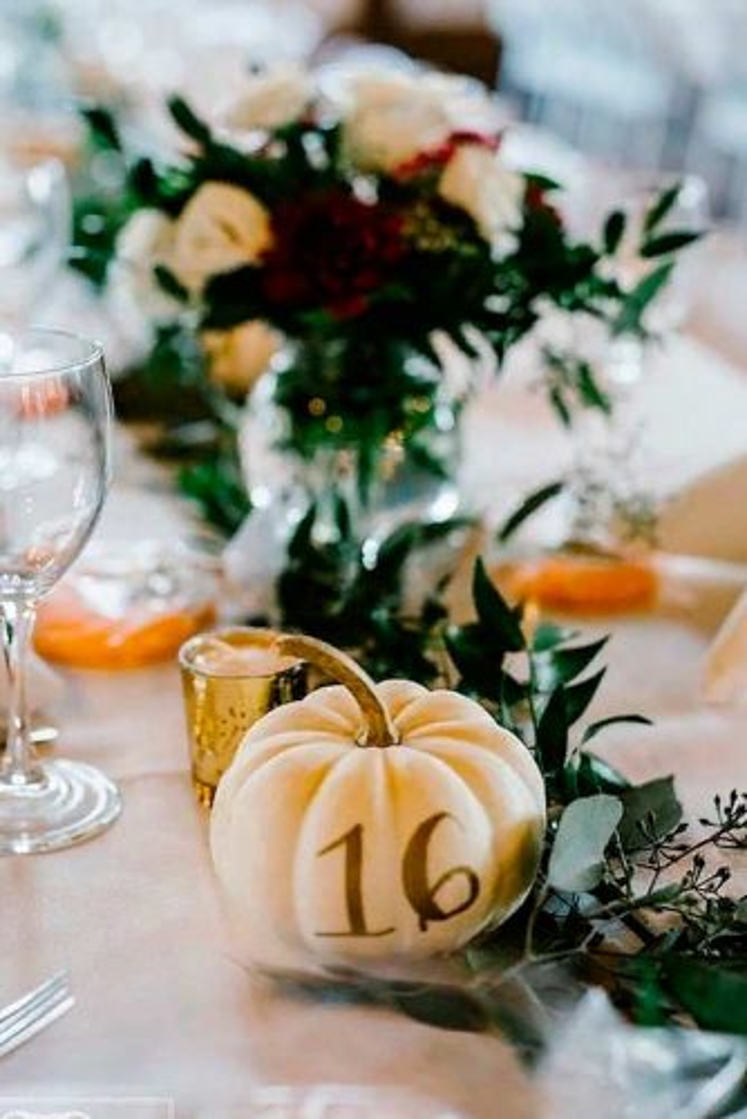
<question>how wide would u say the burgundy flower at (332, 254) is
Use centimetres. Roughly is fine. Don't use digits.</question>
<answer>eight centimetres</answer>
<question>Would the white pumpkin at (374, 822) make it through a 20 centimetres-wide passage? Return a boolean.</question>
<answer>true</answer>
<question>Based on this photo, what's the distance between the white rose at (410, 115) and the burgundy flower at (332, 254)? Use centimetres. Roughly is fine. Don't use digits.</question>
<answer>ten centimetres</answer>
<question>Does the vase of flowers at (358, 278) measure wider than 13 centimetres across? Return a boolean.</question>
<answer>true</answer>
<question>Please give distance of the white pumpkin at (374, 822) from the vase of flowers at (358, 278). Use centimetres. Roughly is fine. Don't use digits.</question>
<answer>forty-eight centimetres</answer>
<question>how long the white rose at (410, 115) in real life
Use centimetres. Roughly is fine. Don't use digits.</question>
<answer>eight centimetres</answer>
